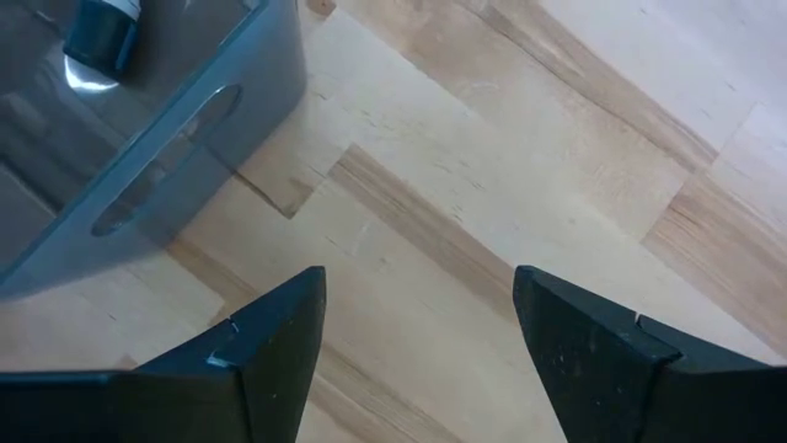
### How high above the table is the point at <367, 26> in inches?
0.0 in.

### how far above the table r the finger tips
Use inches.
2.6 in.

